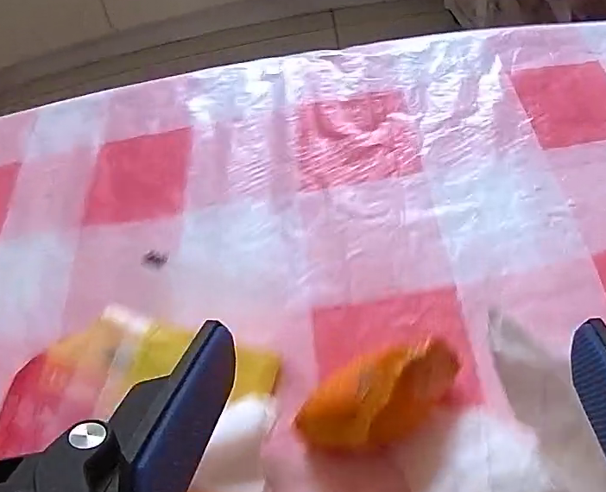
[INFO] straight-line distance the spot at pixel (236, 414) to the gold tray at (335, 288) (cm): No gold tray visible
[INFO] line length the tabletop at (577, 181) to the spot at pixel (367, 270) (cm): 9.6
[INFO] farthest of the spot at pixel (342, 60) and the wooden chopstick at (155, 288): Not in view
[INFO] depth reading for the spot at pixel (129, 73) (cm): 103.6
